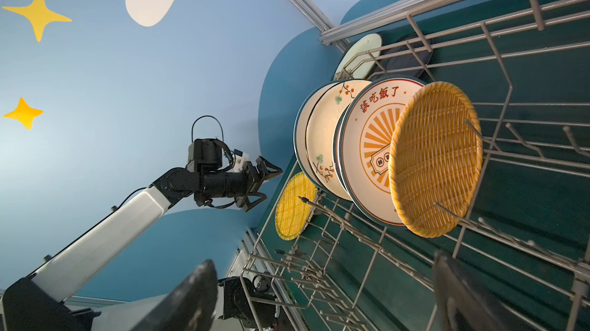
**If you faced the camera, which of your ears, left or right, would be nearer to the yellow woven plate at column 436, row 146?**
Left

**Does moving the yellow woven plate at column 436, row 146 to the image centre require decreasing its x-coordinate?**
Yes

